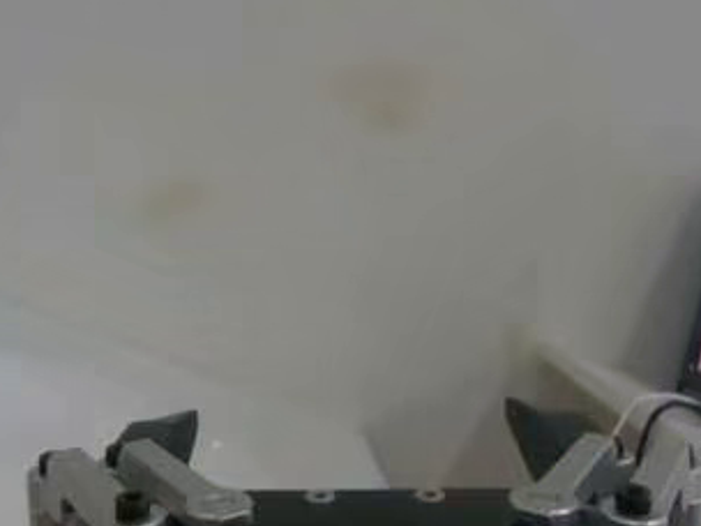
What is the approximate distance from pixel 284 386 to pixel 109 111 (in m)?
0.315

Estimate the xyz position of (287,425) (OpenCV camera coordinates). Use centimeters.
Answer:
(-5.9, 14.8, 69.7)

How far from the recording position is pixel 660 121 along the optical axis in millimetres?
782

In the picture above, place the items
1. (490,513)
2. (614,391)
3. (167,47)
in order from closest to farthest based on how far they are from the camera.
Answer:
(490,513) < (614,391) < (167,47)

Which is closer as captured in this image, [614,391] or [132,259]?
[614,391]

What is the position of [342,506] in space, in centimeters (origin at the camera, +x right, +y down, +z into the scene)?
(-0.2, 5.2, 16.3)

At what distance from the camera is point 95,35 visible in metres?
0.682

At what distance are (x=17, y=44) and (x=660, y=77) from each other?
62.5cm

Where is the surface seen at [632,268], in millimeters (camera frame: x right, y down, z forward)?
(294, 6, 804)

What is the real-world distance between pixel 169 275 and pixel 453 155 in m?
0.300

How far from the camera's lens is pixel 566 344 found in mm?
807

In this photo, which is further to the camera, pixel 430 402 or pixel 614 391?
pixel 430 402

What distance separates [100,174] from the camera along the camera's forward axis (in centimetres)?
70.1

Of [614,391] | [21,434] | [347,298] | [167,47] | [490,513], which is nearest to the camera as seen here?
[490,513]

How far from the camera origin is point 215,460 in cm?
55.6

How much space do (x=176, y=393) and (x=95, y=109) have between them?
27.1 centimetres

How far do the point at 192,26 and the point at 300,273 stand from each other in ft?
0.834

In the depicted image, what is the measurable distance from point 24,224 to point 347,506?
62.1cm

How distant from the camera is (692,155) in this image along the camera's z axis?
79.4 cm

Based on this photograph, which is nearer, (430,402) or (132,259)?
(132,259)

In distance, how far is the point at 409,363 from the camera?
2.565 ft

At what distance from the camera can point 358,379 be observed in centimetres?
77.6

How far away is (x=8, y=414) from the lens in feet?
1.549
